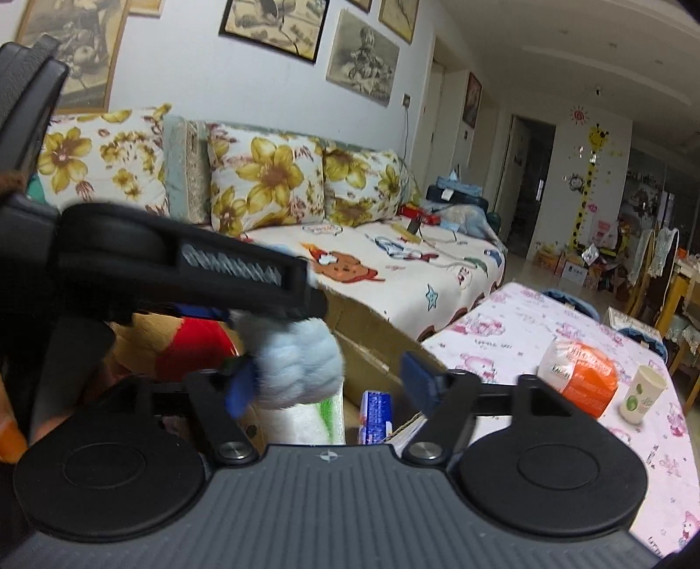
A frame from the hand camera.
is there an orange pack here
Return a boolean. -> True
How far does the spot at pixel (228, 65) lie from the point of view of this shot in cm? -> 92.5 centimetres from the camera.
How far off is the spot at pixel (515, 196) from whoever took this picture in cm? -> I'd estimate 372.4 centimetres.
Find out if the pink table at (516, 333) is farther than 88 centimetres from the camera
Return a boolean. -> False
